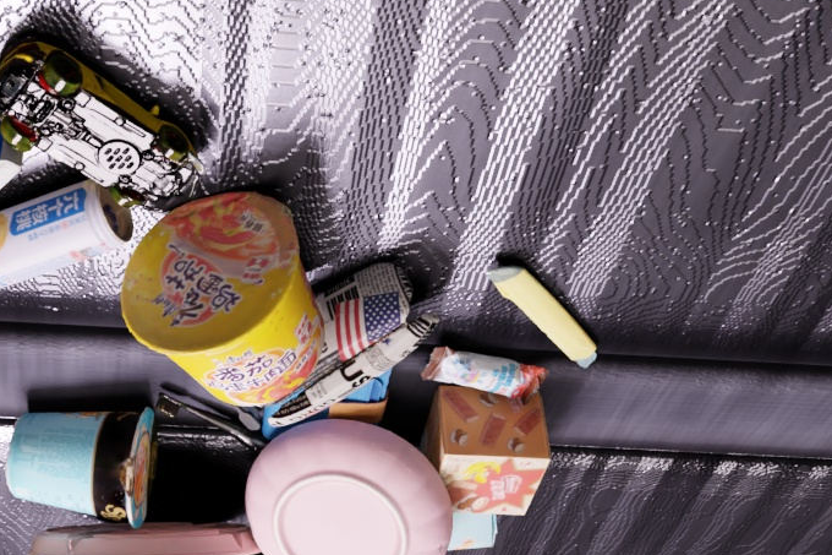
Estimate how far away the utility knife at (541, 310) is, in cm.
91.7
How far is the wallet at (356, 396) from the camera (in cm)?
98.7
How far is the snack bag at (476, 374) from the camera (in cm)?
96.6
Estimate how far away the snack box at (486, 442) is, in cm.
101.7
